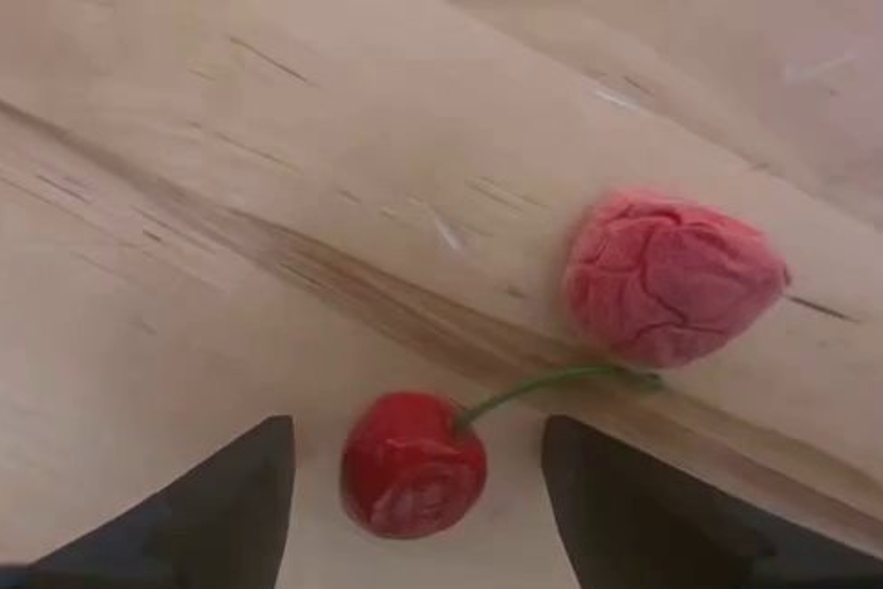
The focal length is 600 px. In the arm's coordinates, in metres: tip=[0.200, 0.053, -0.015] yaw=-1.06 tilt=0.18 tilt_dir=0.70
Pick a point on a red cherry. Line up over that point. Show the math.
Red cherry: pixel (415, 465)
Going straight down, the gripper lands at: (429, 434)
Gap right in the image ≈ -0.004 m
Gap up in the image ≈ -0.003 m
Image right, in the arm's axes = (cos(yaw), sin(yaw)) = (cos(-1.06), sin(-1.06)) = (0.489, -0.872)
Image up, in the arm's axes = (-sin(yaw), cos(yaw)) = (0.872, 0.489)
Move = gap right · image right + gap up · image up = -0.004 · (0.489, -0.872) + (-0.003) · (0.872, 0.489) = (-0.005, 0.002) m
Goal = tip + move = (0.200, 0.053) + (-0.005, 0.002) = (0.195, 0.055) m
Length of the move = √((-0.005)² + 0.002²) = 0.005 m
Lined up before the move (within 0.02 m)? 0.005 < 0.02, so yes
